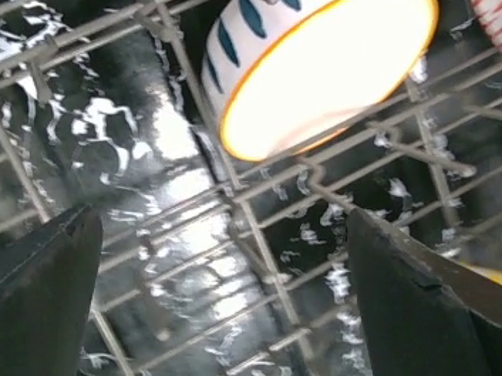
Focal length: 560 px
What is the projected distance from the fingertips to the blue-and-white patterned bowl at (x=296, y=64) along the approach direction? 9.1 centimetres
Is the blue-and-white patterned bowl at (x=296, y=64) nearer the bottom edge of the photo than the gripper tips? nope
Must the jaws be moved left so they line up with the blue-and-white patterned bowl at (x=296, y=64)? nope
